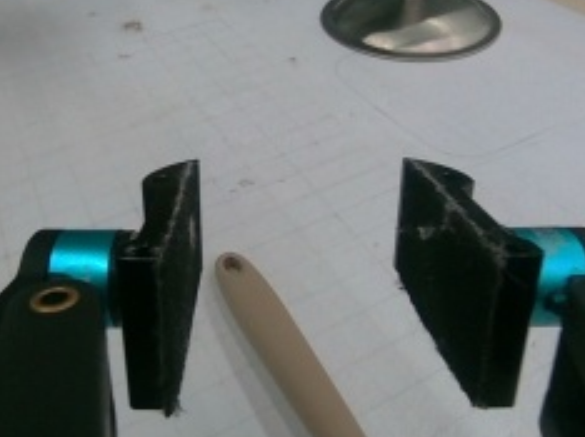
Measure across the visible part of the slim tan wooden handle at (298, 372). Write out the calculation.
Physical size: about 1.9 cm
Edges: (278, 386), (318, 360)
Apparent size = sqrt((318 - 278)^2 + (386 - 360)^2) = 48 px
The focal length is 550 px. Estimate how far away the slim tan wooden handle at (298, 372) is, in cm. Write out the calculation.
Distance = focal length * physical size / apparent size = 550 * 1.9 / 48 = 21.8 cm
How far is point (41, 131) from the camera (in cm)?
37.1
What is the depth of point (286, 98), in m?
0.383
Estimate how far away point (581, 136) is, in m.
0.334
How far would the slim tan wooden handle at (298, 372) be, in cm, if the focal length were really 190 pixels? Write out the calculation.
Distance = focal length * physical size / apparent size = 190 * 1.9 / 48 = 7.5 cm
